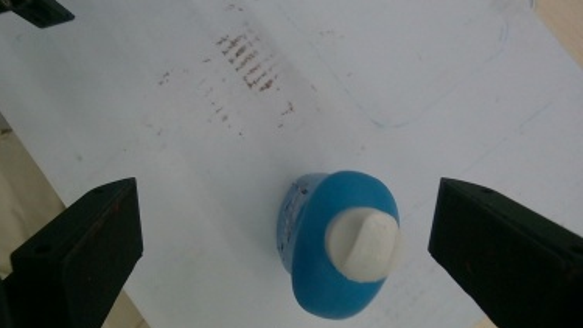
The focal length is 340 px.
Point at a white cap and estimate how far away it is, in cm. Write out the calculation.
Position in the image: (364, 238)
Edge pixels: (363, 209), (363, 282)
Apparent span = 282 - 209 = 73 px
True span ≈ 3.4 cm
Distance from the camera = focal length × true span / apparent span = 340 × 3.4 / 73 = 15.8 cm
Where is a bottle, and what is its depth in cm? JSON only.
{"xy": [339, 219], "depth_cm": 15.8}
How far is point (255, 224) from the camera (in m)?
0.338
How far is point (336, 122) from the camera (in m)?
0.342
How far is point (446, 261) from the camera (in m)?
0.093
